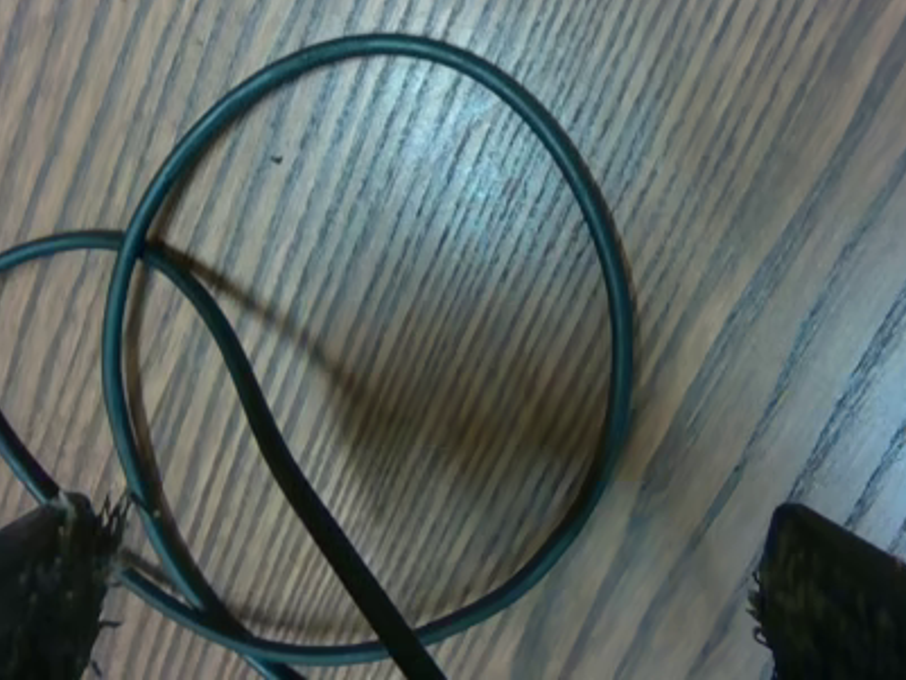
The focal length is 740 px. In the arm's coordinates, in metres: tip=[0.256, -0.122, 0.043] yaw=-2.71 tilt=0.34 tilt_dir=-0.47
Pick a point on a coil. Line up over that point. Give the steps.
Coil: at (599, 297)
Spot straight below the gripper: (502, 403)
Offset right in the image ≈ 0.018 m
Offset up in the image ≈ 0.023 m
Image right, in the arm's axes = (cos(yaw), sin(yaw)) = (cos(-2.71), sin(-2.71)) = (-0.908, -0.418)
Image up, in the arm's axes = (-sin(yaw), cos(yaw)) = (0.418, -0.908)
Move = offset right × image right + offset up × image up = 0.018 × (-0.908, -0.418) + 0.023 × (0.418, -0.908) = (-0.007, -0.028) m
Target = tip + move = (0.256, -0.122) + (-0.007, -0.028) = (0.249, -0.150) m
Length of the move = √((-0.007)² + (-0.028)²) = 0.029 m
Lined up to begin with (within 0.02 m)? 0.029 ≥ 0.02, so no
